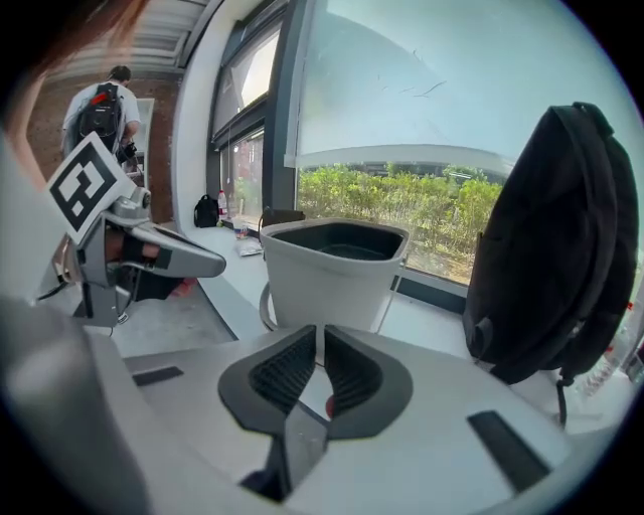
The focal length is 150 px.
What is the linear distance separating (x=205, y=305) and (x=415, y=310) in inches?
39.59

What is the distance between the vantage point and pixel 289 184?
0.587 metres

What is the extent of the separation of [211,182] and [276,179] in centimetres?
94.1

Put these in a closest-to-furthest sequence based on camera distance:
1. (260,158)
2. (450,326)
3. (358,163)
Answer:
(450,326)
(358,163)
(260,158)

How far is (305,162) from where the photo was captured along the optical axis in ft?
1.785

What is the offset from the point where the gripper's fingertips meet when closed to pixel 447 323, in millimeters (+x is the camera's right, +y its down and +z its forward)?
(303, 112, 170)

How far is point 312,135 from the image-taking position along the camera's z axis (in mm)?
495

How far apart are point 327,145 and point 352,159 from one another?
0.120 m

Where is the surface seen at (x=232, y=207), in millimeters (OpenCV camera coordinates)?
(-683, -353, 1054)

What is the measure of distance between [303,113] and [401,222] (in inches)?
22.81

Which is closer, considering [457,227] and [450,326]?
[450,326]

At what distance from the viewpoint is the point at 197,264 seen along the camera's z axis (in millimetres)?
119

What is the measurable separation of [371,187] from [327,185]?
17.0 centimetres

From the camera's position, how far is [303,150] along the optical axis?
0.537 metres

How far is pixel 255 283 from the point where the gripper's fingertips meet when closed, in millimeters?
344

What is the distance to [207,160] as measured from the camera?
945 mm

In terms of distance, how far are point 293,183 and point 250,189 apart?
42.4cm

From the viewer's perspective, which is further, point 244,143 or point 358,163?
point 244,143

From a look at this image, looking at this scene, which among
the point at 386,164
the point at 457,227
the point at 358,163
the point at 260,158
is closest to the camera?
the point at 457,227

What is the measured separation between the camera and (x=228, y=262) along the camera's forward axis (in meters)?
0.506

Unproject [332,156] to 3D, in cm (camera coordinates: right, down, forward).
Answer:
(4.0, -33.5, 47.2)

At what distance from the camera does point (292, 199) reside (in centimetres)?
62.3

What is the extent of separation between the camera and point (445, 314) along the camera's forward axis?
302 mm

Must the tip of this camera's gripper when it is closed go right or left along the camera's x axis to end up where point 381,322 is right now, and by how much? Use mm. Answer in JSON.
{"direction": "right", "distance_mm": 134}

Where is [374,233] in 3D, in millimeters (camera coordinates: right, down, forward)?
(115, -41, 313)

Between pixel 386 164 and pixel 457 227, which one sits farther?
pixel 386 164

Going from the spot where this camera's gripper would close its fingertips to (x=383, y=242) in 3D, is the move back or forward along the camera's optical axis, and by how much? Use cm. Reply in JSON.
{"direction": "forward", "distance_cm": 19.7}
